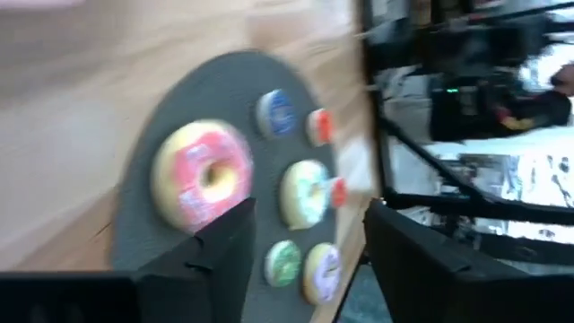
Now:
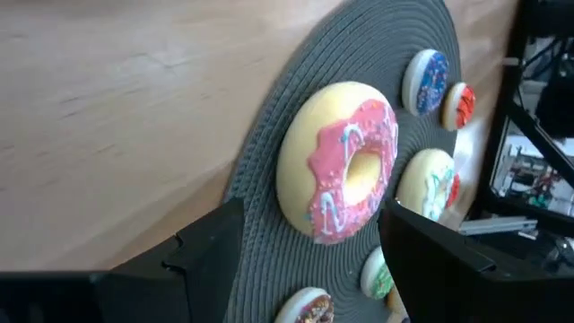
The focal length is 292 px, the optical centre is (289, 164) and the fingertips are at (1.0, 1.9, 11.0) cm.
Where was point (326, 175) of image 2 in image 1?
[182, 182]
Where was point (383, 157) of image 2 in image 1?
[235, 167]
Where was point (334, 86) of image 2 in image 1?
[184, 126]
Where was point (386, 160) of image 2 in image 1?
[238, 169]
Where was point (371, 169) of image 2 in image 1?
[228, 176]
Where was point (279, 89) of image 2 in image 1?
[145, 133]
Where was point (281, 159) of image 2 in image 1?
[151, 178]
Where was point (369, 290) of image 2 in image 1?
[274, 278]
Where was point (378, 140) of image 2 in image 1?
[224, 156]
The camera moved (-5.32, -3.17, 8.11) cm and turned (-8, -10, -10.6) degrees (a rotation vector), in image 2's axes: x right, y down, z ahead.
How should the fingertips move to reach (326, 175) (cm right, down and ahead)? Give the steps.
Match in image 1: (182, 182)
Lens distortion: small
Corrected for the turn = (182, 182) rotated by (8, 10, 10.6) degrees = (239, 127)
Disparity in x = 239 - 326 = -87 px
Pixels from centre = 239 - 289 = -50 px
Depth = (focal length * move right - pixels from centre * move ahead) / disparity = (292 * (-5.32) - (-50) * 8.11) / (-87) = (-1553.44 - (-405.5)) / (-87) = -1147.94 / (-87) = 13.2 cm
Right of the camera = (x - centre x) * depth / focal length = (326 - 289) * 13.2 / 292 = 1.7 cm
Down from the camera = (y - centre y) * depth / focal length = (175 - 164) * 13.2 / 292 = 0.5 cm
From the fingertips = (right, down, depth) - fingertips = (1.7, 0.5, 13.2) - (1.0, 1.9, 11.0) = (0.7, -1.4, 2.2) cm
Is that point where the fingertips would close? no
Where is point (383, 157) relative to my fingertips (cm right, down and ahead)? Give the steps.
Match in image 1: (235, 167)
Lens distortion: small
Corrected for the turn = (235, 167) rotated by (8, 10, 10.6) degrees = (290, 121)
Disparity in x = 290 - 383 = -93 px
Pixels from centre = 290 - 289 = 1 px
Depth = (focal length * move right - pixels from centre * move ahead) / disparity = (292 * (-5.32) - 1 * 8.11) / (-93) = (-1553.44 - 8.11) / (-93) = -1561.55 / (-93) = 16.8 cm
Right of the camera = (x - centre x) * depth / focal length = (383 - 289) * 16.8 / 292 = 5.4 cm
Down from the camera = (y - centre y) * depth / focal length = (157 - 164) * 16.8 / 292 = -0.4 cm
From the fingertips = (right, down, depth) - fingertips = (5.4, -0.4, 16.8) - (1.0, 1.9, 11.0) = (4.4, -2.3, 5.8) cm
Is that point where the fingertips would close? no
